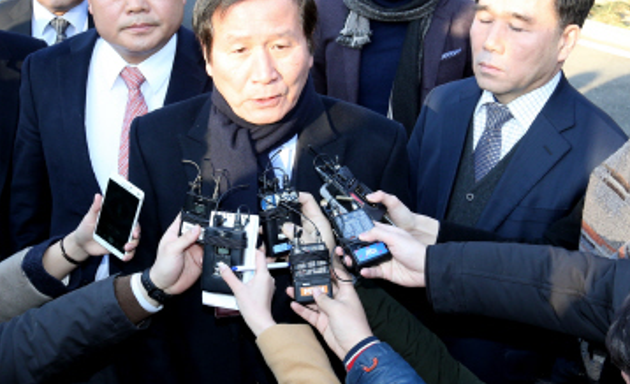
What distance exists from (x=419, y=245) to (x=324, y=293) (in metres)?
0.35

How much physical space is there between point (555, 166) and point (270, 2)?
3.32 ft

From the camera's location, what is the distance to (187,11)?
8.37 metres

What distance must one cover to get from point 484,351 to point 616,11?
9.62m

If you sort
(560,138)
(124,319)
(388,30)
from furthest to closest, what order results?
(388,30), (560,138), (124,319)

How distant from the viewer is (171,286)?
215cm

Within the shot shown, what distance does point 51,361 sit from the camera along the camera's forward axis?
2.13 meters

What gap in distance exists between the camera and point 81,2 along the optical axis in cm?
414

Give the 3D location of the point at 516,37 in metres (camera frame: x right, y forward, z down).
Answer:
(0.62, 2.68, -0.47)

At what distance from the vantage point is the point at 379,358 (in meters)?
1.89

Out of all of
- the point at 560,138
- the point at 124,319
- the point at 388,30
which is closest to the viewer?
the point at 124,319

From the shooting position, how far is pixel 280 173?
7.76 feet

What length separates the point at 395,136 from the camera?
2.51 m

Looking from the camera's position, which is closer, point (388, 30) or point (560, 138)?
point (560, 138)

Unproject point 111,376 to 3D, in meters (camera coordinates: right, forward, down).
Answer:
(-0.65, 2.72, 0.59)

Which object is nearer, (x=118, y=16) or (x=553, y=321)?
(x=553, y=321)

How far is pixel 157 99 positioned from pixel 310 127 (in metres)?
0.77

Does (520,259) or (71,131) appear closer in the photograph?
(520,259)

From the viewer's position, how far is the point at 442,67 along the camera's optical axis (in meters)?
3.56

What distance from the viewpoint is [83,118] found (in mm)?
2811

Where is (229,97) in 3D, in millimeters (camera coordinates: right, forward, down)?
(-235, 2338, -258)

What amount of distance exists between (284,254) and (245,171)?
0.28 meters

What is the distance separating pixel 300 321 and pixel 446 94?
0.98m
